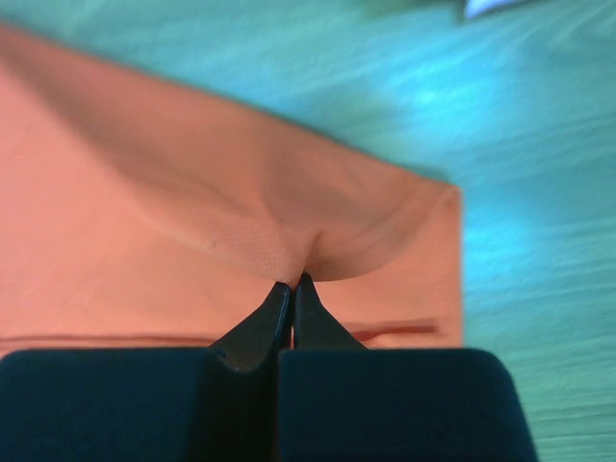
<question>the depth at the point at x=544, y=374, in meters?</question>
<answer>Close to 0.214 meters.</answer>
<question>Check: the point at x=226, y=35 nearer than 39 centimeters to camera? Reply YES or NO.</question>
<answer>YES</answer>
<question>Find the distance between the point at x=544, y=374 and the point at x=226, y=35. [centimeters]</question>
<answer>About 25.4 centimeters, straight-line.</answer>
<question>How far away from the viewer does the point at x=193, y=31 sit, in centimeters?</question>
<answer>19.0 centimeters.</answer>
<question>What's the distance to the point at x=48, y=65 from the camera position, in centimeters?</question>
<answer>Its depth is about 20.3 centimeters.</answer>
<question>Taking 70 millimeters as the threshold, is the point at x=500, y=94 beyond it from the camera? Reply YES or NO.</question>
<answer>YES</answer>
